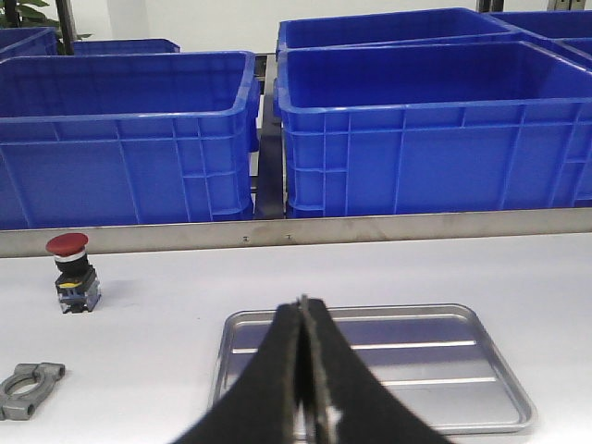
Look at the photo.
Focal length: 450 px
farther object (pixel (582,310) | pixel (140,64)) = Pixel (140,64).
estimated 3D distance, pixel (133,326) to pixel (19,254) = 25.2 centimeters.
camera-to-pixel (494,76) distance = 78.4 centimeters.
